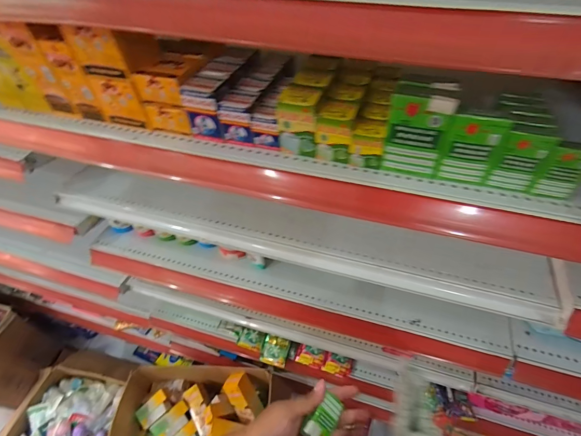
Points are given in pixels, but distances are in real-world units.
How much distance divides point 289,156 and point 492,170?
0.23 m

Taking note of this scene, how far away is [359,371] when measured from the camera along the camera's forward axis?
0.87 m

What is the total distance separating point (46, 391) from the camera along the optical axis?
125.2 centimetres

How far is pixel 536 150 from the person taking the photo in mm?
309

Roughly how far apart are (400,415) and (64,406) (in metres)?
1.34

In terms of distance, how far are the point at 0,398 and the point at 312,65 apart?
64.68 inches

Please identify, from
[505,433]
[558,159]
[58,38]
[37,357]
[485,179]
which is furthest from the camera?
[37,357]

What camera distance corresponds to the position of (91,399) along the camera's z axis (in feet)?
4.02

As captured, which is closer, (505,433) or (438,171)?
(438,171)

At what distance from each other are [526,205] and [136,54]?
47.8 centimetres

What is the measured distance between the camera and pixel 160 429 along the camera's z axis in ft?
3.12

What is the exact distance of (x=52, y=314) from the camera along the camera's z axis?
1.37 m

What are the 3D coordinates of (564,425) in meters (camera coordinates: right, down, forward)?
(0.621, 0.470, 0.712)

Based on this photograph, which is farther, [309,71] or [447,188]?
[309,71]

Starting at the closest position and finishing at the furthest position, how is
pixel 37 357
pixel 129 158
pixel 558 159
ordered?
pixel 558 159, pixel 129 158, pixel 37 357

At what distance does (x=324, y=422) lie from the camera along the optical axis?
1.392 ft

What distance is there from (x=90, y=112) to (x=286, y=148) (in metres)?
0.29

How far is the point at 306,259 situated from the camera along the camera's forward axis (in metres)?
0.64

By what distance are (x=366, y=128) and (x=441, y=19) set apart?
12.5 centimetres

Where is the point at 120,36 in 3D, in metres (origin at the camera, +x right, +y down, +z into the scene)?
(-0.189, -0.203, 0.379)

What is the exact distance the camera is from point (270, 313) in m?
0.85

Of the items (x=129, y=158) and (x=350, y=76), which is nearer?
(x=350, y=76)

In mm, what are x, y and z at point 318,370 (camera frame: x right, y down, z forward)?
(77, 406, 876)
